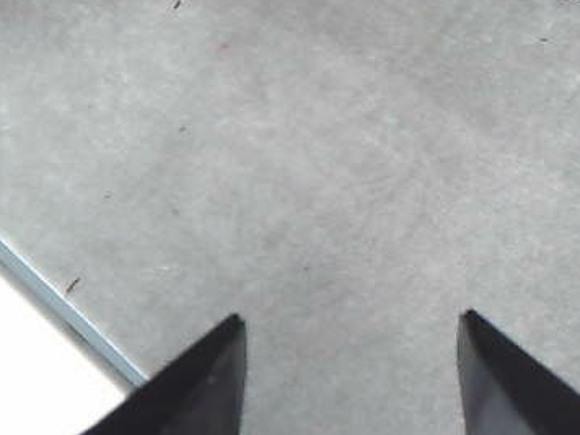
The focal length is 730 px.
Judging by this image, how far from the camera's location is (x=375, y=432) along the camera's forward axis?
294 millimetres

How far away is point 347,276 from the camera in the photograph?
1.043 feet

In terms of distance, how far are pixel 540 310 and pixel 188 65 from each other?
0.705ft

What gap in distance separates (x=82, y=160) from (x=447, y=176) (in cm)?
19.1

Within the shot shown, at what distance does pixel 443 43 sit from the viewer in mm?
336

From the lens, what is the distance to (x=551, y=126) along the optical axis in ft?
1.002

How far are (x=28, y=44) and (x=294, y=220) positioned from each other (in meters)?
0.206

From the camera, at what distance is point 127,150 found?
382 millimetres

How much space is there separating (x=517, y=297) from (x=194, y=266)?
146mm

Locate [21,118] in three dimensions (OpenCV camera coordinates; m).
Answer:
(-0.146, -0.055, 0.414)

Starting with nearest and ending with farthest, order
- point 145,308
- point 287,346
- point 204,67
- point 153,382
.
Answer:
point 153,382
point 287,346
point 145,308
point 204,67

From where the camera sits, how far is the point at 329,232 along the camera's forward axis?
0.327m

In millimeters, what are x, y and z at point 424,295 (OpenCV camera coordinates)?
(56, 32, 303)

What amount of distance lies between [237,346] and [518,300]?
20.0 cm

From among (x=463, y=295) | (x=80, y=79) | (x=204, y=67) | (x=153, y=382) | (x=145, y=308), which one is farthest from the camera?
(x=80, y=79)

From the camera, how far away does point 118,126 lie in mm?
389

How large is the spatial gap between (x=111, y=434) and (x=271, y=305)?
239 millimetres

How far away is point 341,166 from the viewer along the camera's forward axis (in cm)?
33.4

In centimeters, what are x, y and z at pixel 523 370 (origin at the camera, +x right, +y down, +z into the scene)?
(3.1, 2.0, 9.8)

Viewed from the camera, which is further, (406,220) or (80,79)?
(80,79)

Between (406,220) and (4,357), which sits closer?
(406,220)

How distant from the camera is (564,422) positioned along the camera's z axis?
3.33 inches

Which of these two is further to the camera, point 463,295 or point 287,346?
point 287,346
